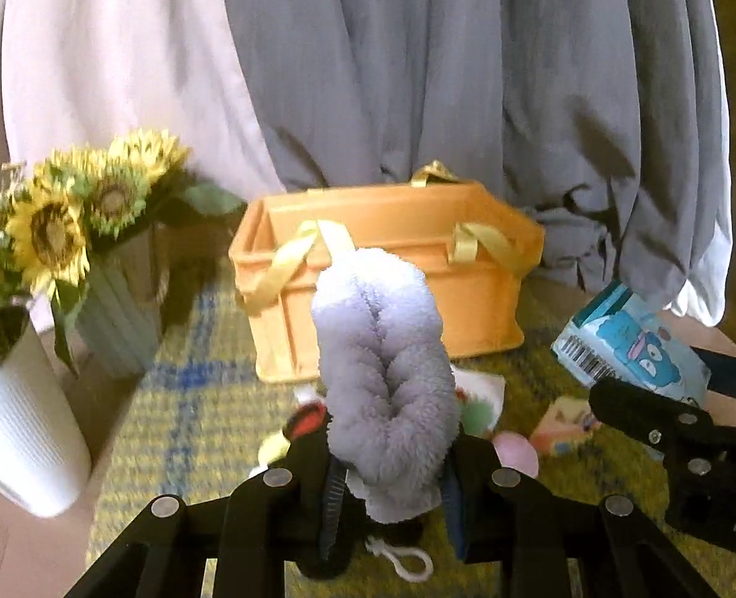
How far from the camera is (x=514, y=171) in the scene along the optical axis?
0.547 m

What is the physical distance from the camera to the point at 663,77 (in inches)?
11.92

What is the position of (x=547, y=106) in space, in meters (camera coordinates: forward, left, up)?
(0.424, -0.238, 0.264)

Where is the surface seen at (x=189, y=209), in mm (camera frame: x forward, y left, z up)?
(403, 211, 106)

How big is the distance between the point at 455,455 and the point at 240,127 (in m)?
0.517

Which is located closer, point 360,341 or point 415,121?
point 360,341

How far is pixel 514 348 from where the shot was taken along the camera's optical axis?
38.7 cm

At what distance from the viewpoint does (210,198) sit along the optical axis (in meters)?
0.423

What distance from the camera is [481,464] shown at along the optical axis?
81 millimetres

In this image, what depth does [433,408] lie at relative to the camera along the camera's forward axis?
8.7 cm

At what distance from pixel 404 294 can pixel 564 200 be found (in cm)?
54.1

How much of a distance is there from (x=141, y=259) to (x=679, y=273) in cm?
68.2

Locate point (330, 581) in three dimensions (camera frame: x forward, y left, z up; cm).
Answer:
(19.8, 2.8, -18.4)

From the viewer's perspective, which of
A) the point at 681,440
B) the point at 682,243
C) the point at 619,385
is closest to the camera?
the point at 681,440

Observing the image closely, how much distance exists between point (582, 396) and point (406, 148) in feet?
1.219

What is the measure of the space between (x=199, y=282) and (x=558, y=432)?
1.547ft

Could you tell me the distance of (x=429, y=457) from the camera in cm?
8.5

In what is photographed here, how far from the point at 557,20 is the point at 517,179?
0.270 metres

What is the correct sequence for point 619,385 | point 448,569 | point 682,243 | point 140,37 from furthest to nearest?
point 682,243
point 140,37
point 448,569
point 619,385

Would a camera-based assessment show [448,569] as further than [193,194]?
No

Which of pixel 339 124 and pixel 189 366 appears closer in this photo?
pixel 189 366

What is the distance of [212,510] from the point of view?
6.8 centimetres

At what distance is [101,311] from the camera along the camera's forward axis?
32.4 cm
